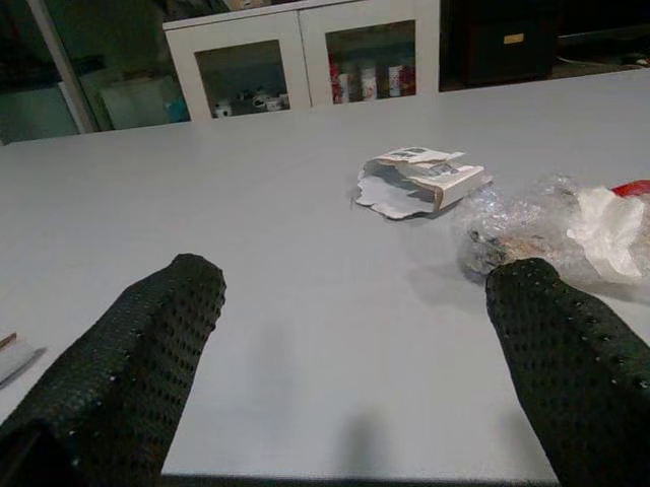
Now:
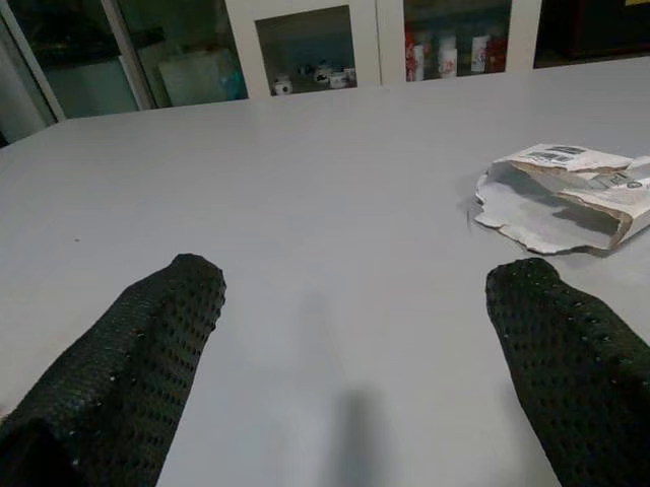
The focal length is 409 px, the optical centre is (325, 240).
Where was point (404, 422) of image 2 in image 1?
[290, 315]
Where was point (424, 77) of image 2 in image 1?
[349, 100]
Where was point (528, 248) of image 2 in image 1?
[387, 216]
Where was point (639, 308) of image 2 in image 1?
[443, 244]
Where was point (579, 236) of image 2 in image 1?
[419, 207]
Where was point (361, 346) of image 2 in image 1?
[267, 280]
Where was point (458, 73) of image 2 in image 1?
[378, 97]
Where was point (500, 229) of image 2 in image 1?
[371, 206]
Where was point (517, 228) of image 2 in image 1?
[382, 205]
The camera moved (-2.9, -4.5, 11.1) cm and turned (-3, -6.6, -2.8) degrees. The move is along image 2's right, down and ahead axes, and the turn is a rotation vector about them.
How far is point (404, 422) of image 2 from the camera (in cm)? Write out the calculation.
Match in image 1: (290, 315)
Lens distortion: small
Without the rotation = (290, 315) rotated by (3, 6.6, 2.8) degrees = (334, 292)
Parallax in y = 292 - 422 = -130 px
Pixels from centre = 292 - 240 = 52 px
Depth = (focal length * move down - pixels from centre * move ahead) / parallax = (409 * (-4.5) - 52 * 11.1) / (-130) = (-1840.5 - 577.2) / (-130) = -2417.7 / (-130) = 18.6 cm
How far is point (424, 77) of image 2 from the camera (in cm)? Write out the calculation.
Match in image 1: (349, 100)
Lens distortion: small
Without the rotation = (349, 100) rotated by (3, 6.6, 2.8) degrees = (405, 76)
Parallax in x = 405 - 424 = -19 px
Pixels from centre = 405 - 325 = 80 px
Depth = (focal length * move right - pixels from centre * move ahead) / parallax = (409 * (-2.9) - 80 * 11.1) / (-19) = (-1186.1 - 888) / (-19) = -2074.1 / (-19) = 109.2 cm
